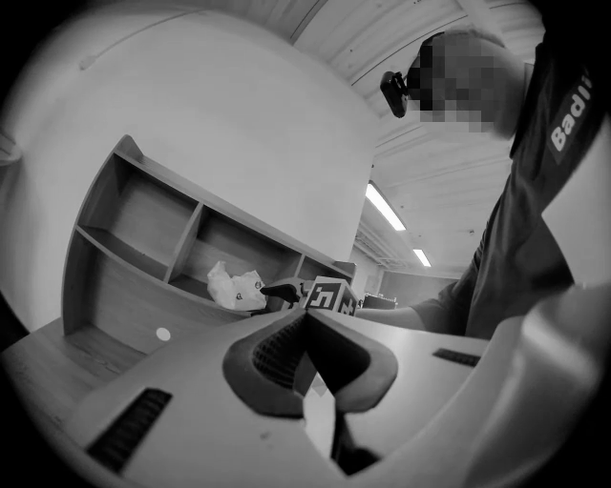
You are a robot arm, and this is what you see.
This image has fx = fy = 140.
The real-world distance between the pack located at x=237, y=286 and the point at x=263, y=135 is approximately 581 millimetres.
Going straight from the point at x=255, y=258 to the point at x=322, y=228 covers 324 millimetres.
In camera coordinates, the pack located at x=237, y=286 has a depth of 329 millimetres.
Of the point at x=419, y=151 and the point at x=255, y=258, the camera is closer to the point at x=255, y=258.
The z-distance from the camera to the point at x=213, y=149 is 411 millimetres.
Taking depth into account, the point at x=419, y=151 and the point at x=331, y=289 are 2012 millimetres apart.
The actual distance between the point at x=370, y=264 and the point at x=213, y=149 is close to 5132 millimetres.
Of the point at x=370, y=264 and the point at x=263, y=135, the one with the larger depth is the point at x=370, y=264.
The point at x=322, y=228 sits 651 millimetres from the camera.
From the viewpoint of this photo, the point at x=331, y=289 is 210 millimetres away.
